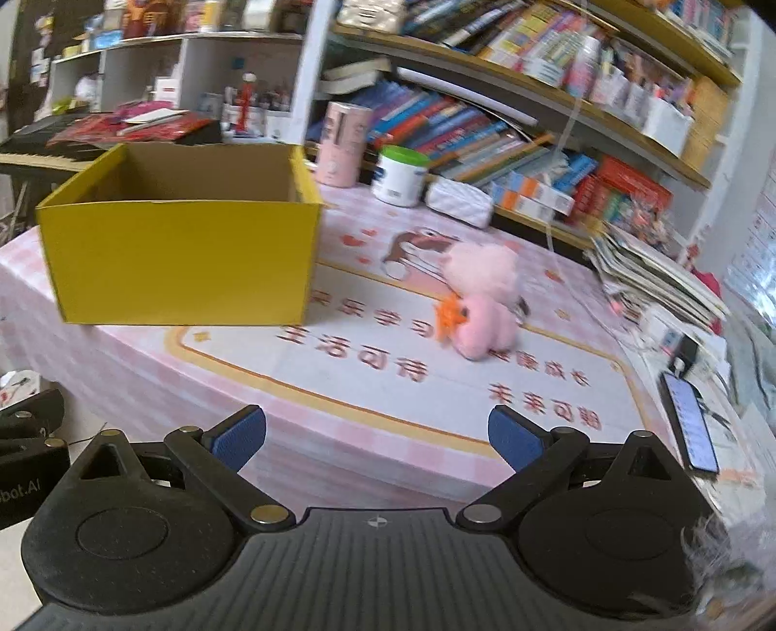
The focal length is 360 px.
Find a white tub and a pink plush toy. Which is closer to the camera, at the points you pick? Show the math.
White tub: at (400, 177), depth ≈ 62.5 cm
Pink plush toy: at (480, 306), depth ≈ 34.4 cm
Comparison: 34.4 < 62.5
Closer: pink plush toy
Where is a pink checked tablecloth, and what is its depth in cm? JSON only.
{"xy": [339, 422], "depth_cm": 26.1}
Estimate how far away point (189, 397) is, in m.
0.265
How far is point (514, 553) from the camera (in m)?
0.046
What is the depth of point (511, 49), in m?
0.568
